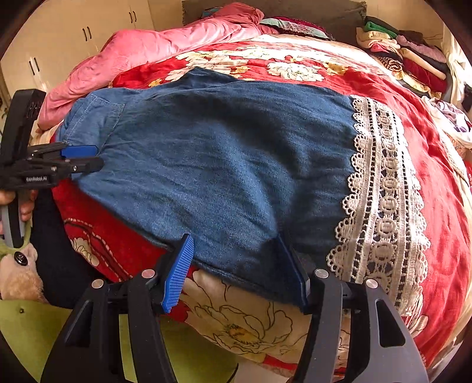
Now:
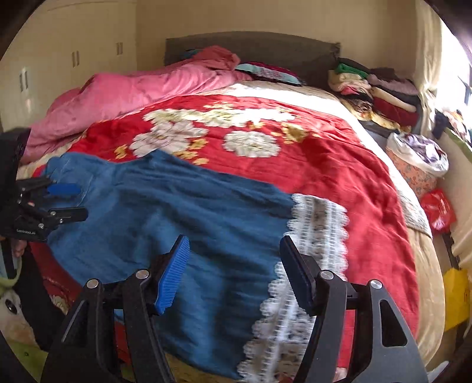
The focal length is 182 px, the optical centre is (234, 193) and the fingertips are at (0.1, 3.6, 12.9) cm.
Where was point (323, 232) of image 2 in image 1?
[389, 131]
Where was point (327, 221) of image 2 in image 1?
[390, 120]
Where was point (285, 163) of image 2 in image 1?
[333, 87]
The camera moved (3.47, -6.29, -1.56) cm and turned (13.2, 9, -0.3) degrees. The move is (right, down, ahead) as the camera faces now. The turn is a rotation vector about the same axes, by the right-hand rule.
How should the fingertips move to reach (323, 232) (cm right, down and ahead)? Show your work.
In image 1: (389, 131)
Lens distortion: too large to triangulate
Depth by eye ≈ 16.5 cm
Right of the camera ≈ 9.0 cm
Down from the camera ≈ 3.9 cm
Offset = (right, down, depth) − fingertips = (9.0, 3.9, 16.5) − (0.1, 3.6, 12.9) = (8.9, 0.3, 3.6) cm
If I closed now, would that point be between the fingertips? no
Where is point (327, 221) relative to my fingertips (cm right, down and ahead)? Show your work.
In image 1: (390, 120)
Lens distortion: too large to triangulate
Depth by eye ≈ 17.3 cm
Right of the camera ≈ 9.8 cm
Down from the camera ≈ 3.0 cm
Offset = (right, down, depth) − fingertips = (9.8, 3.0, 17.3) − (0.1, 3.6, 12.9) = (9.7, -0.6, 4.4) cm
If I closed now, would that point be between the fingertips? no
